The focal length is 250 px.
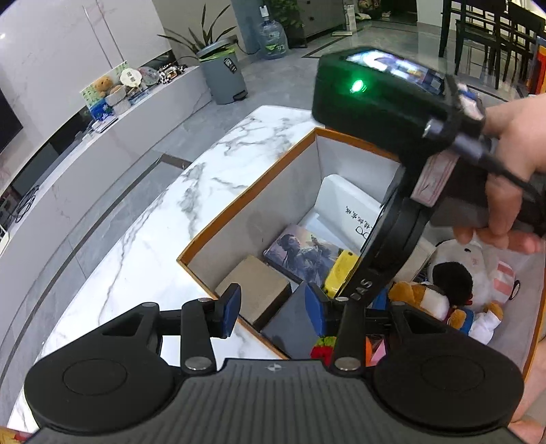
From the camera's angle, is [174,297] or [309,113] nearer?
[174,297]

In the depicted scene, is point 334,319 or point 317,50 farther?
point 317,50

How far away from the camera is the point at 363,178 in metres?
0.288

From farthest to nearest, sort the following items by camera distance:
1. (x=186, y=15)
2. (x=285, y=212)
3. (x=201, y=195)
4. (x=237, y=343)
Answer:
(x=186, y=15) → (x=201, y=195) → (x=285, y=212) → (x=237, y=343)

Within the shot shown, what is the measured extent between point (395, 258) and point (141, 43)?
195.1cm

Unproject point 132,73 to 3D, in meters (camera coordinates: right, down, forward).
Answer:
(-0.945, -0.995, 1.252)

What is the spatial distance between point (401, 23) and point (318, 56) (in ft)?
8.571

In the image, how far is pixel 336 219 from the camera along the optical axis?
31.1 centimetres

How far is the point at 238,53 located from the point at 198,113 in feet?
3.022

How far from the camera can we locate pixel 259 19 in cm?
181.2

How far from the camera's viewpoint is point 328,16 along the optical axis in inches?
84.82

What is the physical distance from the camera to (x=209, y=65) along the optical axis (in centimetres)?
134.8

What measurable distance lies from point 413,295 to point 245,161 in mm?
341

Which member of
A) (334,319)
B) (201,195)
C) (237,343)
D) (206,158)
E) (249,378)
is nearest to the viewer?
(249,378)

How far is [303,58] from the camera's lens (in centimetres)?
192.6

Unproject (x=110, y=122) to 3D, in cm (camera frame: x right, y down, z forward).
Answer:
(-99.3, -61.2, 119.3)

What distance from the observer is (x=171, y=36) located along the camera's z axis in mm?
1340

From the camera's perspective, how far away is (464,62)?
1578 millimetres

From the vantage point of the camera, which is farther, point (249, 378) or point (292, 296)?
point (292, 296)

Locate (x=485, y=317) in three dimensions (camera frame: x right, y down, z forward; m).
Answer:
(0.175, 0.078, 0.149)

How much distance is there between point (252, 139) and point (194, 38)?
1.606 meters

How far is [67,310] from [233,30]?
7.814ft

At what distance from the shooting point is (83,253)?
100.8 centimetres
